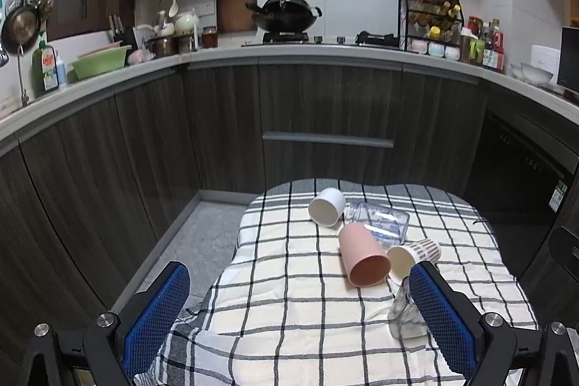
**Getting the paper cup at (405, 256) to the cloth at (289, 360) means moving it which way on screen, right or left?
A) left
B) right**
A

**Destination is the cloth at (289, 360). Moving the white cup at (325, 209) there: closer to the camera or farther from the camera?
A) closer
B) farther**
A

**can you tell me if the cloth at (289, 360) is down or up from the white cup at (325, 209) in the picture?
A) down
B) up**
A

